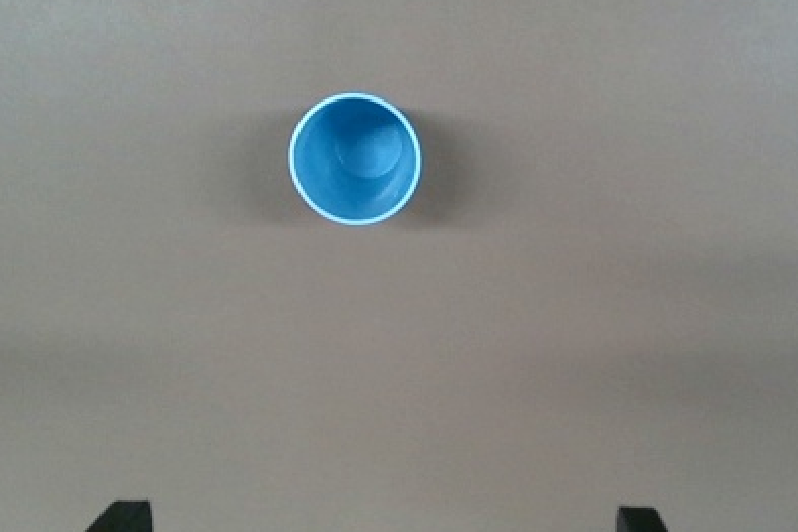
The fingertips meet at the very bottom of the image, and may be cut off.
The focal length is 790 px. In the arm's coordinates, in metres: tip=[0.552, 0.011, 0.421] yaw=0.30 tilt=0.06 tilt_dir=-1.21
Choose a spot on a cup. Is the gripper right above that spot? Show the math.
Cup: at (354, 147)
Going straight down, the gripper lands at: (420, 216)
Error right in the picture ~ -0.047 m
Error up in the picture ~ 0.051 m
Picture right, in the arm's axes = (cos(yaw), sin(yaw)) = (cos(0.30), sin(0.30)) = (0.955, 0.296)
Picture up, in the arm's axes = (-sin(yaw), cos(yaw)) = (-0.296, 0.955)
Move = error right * picture right + error up * picture up = -0.047 * (0.955, 0.296) + 0.051 * (-0.296, 0.955) = (-0.060, 0.035) m
Target = tip + move = (0.552, 0.011) + (-0.060, 0.035) = (0.492, 0.046) m
Length of the move = sqrt((-0.060)**2 + 0.035**2) = 0.069 m
Lined up (within 0.02 m)? 0.069 >= 0.02, so no
